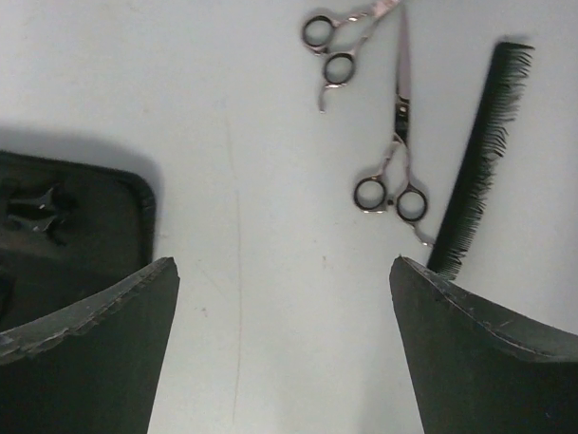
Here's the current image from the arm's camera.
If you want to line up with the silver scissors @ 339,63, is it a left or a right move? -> Right.
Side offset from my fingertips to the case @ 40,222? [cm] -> Left by 19.9 centimeters.
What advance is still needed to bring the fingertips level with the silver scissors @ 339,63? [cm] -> Approx. 19.6 centimeters.
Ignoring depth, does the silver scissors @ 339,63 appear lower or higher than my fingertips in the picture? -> Higher.
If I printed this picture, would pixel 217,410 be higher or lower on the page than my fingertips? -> Lower.
